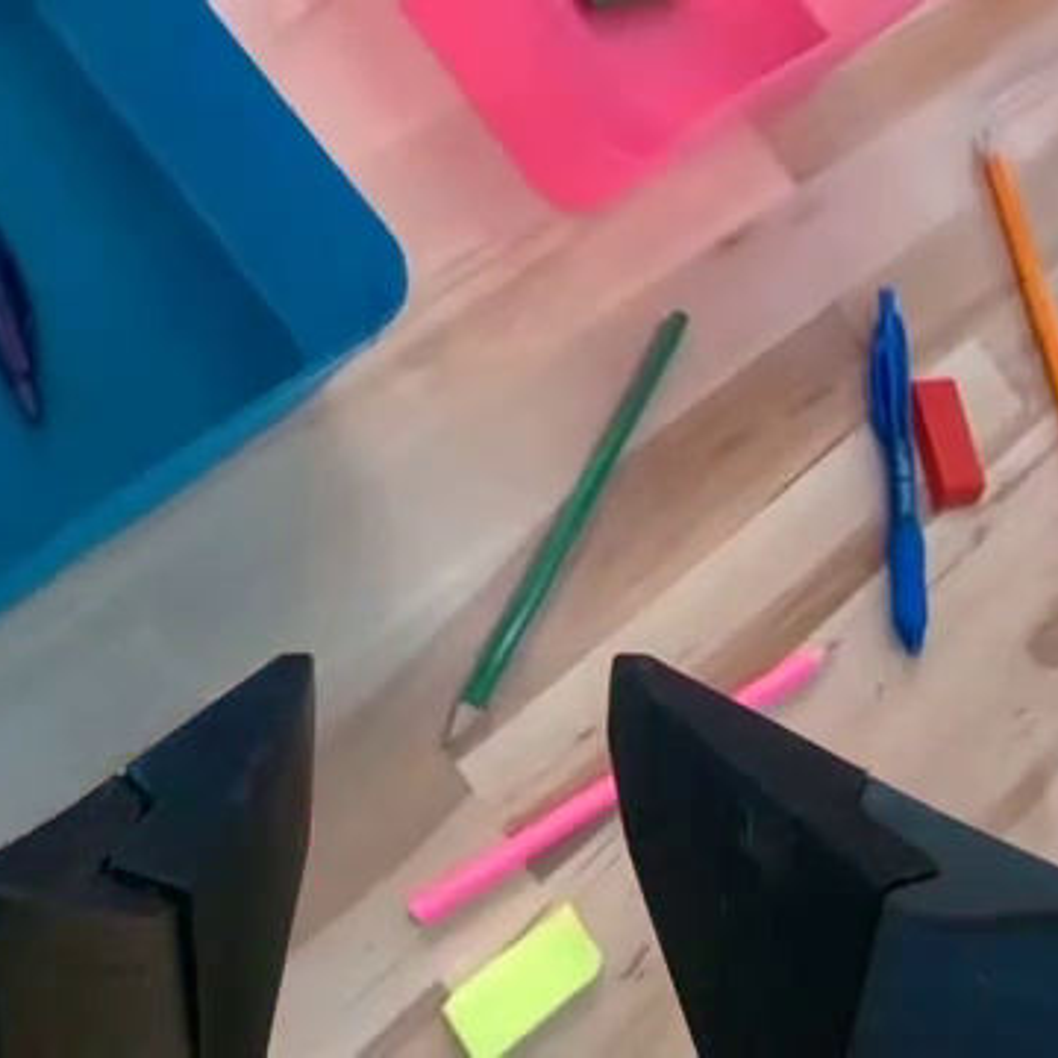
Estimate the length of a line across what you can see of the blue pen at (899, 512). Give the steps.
True span: about 14.0 cm
Edge pixels: (883, 292), (910, 653)
Span in the image = sqrt((910 - 883)^2 + (653 - 292)^2) = 362 px
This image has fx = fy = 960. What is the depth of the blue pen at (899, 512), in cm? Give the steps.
Depth = focal length * true span / span in the image = 960 * 14.0 / 362 = 37.1 cm
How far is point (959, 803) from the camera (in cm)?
33.1
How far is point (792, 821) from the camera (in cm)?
6.9
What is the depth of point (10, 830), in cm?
25.0
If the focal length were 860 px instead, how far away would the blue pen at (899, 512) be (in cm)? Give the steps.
Depth = focal length * true span / span in the image = 860 * 14.0 / 362 = 33.3 cm
